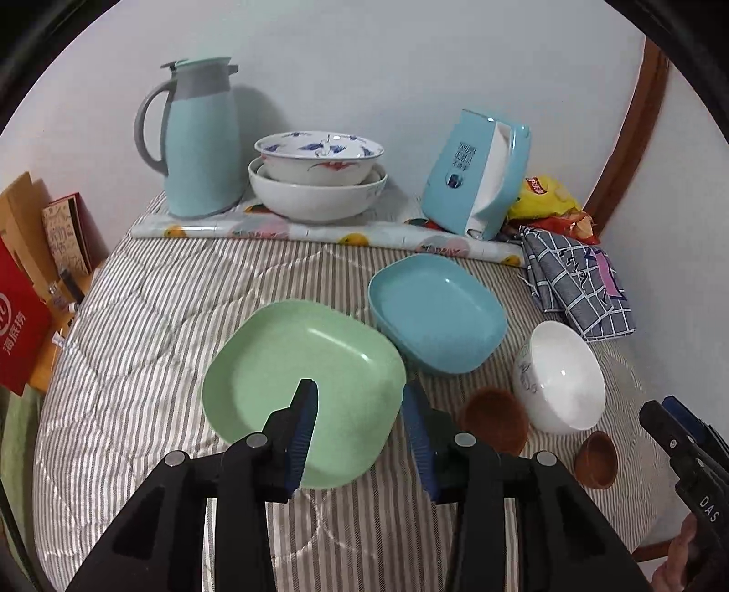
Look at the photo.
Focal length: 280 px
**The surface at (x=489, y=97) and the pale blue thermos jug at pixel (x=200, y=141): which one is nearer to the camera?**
The pale blue thermos jug at pixel (x=200, y=141)

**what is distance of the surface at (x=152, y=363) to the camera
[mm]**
207 mm

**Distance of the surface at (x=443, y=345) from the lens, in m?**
0.275 m

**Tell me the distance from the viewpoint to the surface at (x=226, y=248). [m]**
0.323 m

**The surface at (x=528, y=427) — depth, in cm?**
19.9 cm

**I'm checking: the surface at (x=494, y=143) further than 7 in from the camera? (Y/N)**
Y

